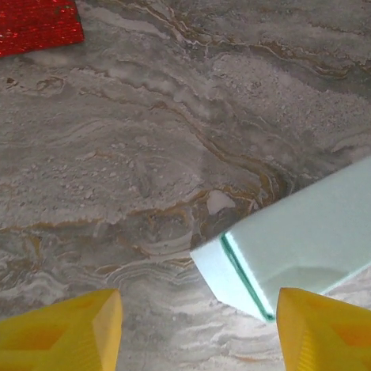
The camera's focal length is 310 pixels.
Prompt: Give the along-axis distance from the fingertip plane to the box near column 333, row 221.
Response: ~4.7 centimeters

